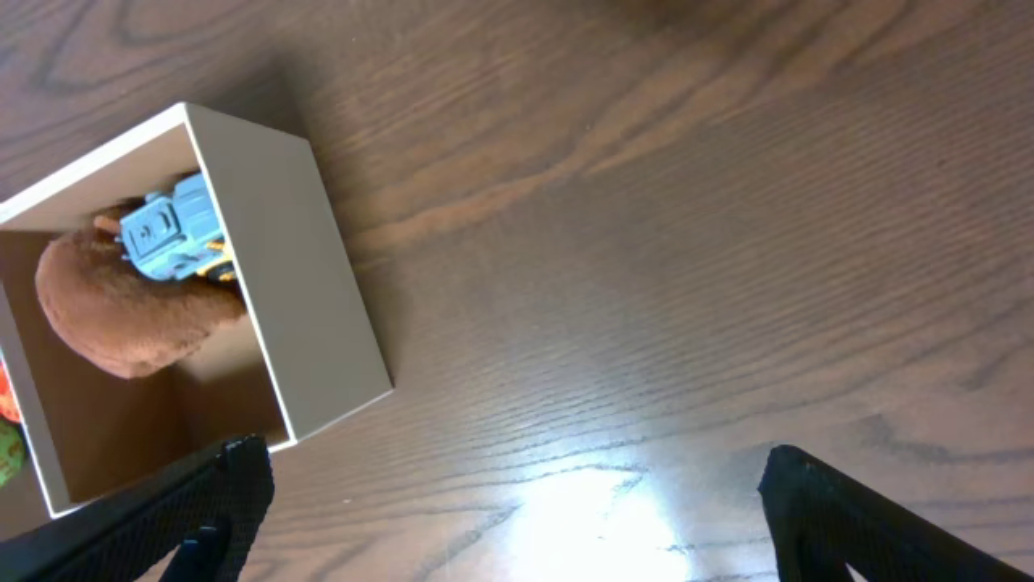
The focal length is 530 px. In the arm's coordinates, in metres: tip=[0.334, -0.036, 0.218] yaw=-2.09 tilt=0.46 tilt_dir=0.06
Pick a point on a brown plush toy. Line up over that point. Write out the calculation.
Brown plush toy: at (134, 322)
Spot straight below the gripper: (613, 329)
Gap right in the image: about -0.287 m
Gap up in the image: about 0.003 m
Image right, in the arm's axes = (cos(yaw), sin(yaw)) = (cos(-2.09), sin(-2.09)) = (-0.496, -0.868)
Image up, in the arm's axes = (-sin(yaw), cos(yaw)) = (0.868, -0.496)
Move = gap right * image right + gap up * image up = -0.287 * (-0.496, -0.868) + 0.003 * (0.868, -0.496) = (0.145, 0.248) m
Target = tip + move = (0.334, -0.036) + (0.145, 0.248) = (0.479, 0.212) m
Length of the move = sqrt(0.145^2 + 0.248^2) = 0.287 m
Lined up before the move (within 0.02 m)? 0.287 >= 0.02, so no
